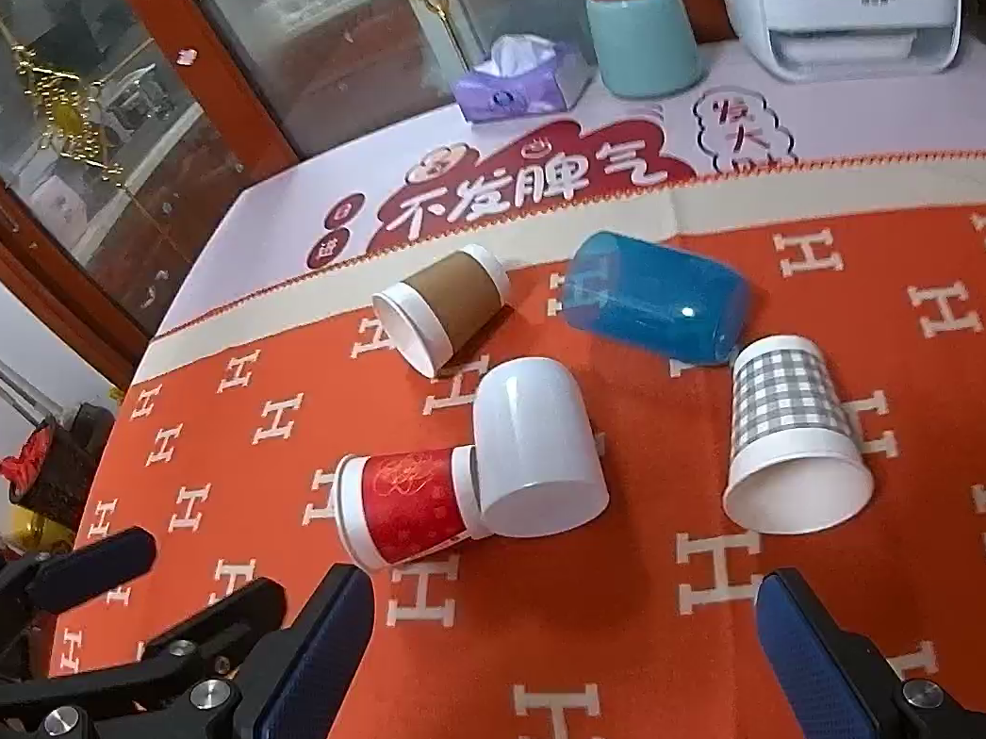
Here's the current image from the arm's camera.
Q: If a robot asked for the leftmost of the red paper cup @ (413, 504) and the blue plastic cup @ (653, 295) picked the red paper cup @ (413, 504), did it make a mistake?
A: No
Q: Rotate this image 180 degrees: would the brown paper cup @ (441, 309) then appear lower than the grey checked cup @ (795, 432)?
A: Yes
Q: If the grey checked cup @ (795, 432) shifted slightly left in the frame, would the horizontal distance between the grey checked cup @ (795, 432) and the red paper cup @ (413, 504) shrink?
A: Yes
Q: Starting at the middle of the photo, does the path to the blue plastic cup @ (653, 295) head towards or away from the left border?
A: Away from
Q: Is less or more of the grey checked cup @ (795, 432) found on the photo's right half than on its left half?
A: More
